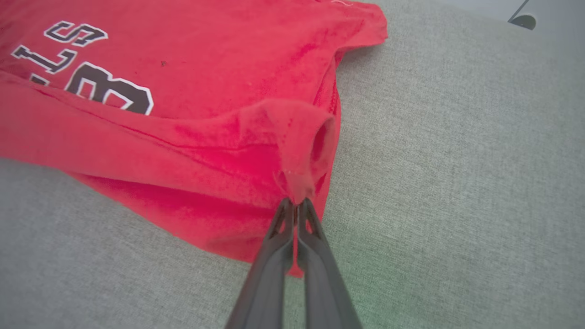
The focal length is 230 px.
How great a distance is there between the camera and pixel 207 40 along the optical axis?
0.586 feet

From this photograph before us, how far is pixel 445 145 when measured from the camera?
157 millimetres

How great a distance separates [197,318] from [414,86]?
0.221m

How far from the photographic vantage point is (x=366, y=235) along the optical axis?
13.8 cm

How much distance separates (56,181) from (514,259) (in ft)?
1.014

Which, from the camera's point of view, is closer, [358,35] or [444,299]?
[444,299]

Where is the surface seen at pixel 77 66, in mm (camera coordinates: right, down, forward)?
(-176, -95, 177)

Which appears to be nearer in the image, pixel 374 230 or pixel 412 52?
pixel 374 230

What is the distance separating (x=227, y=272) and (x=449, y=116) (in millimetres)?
189

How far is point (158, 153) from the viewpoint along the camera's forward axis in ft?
0.454

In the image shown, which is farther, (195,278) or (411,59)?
(411,59)

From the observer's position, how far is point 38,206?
148mm

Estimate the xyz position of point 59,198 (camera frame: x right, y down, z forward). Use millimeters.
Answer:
(-160, 12, 148)

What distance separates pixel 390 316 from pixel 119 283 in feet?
0.535

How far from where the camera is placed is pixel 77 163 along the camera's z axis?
138mm

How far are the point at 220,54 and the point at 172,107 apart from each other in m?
0.056

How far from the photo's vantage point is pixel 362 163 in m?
0.152

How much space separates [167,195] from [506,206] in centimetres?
22.0

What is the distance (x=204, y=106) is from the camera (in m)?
0.159

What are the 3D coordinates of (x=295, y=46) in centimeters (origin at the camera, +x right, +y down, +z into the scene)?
(0.3, -10.1, 16.6)

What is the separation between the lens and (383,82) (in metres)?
0.174
